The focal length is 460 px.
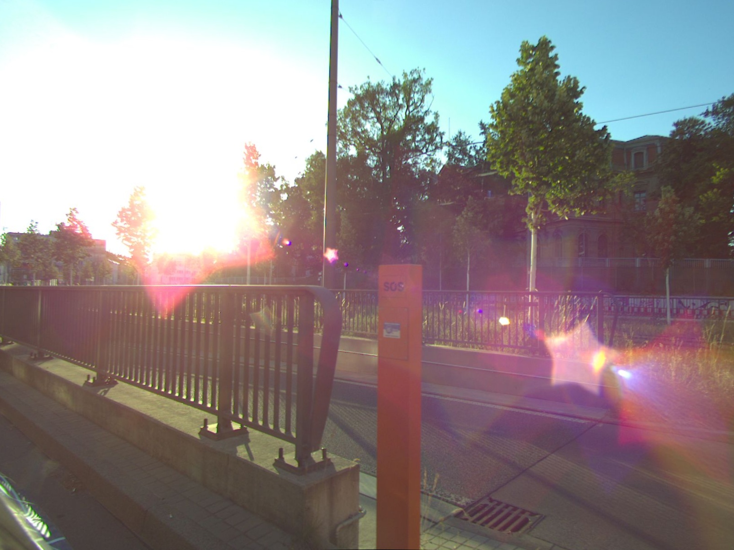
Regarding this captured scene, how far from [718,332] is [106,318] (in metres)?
18.6

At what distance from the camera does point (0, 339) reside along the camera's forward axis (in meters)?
8.34

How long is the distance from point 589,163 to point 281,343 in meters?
7.69

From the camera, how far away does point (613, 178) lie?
8.33 meters

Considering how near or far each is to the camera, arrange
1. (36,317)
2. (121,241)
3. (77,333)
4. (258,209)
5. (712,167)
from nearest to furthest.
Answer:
(77,333)
(36,317)
(258,209)
(121,241)
(712,167)

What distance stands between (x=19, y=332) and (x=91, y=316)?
358 cm

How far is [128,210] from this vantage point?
2194 centimetres

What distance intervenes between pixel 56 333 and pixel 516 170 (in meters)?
7.68

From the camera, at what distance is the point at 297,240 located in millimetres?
70739

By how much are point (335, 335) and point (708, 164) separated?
41.9 meters

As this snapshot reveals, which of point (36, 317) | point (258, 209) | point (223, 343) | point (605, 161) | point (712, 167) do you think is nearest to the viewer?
point (36, 317)

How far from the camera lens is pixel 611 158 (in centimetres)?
790

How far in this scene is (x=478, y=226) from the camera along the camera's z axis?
2568 centimetres

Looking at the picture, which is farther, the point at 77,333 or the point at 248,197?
the point at 248,197

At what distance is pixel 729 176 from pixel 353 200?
3152 centimetres

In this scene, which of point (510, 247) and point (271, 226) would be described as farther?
point (510, 247)

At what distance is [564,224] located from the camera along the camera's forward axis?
179ft

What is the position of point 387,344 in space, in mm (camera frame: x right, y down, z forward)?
(408, 1319, 8846)

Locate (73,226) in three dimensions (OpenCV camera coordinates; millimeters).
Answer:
(-18674, -3019, 29747)

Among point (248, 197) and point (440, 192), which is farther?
point (440, 192)

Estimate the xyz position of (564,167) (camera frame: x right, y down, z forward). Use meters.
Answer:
(3.78, -2.01, 8.62)

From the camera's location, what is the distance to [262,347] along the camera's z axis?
38.3ft

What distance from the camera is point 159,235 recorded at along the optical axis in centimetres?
2262
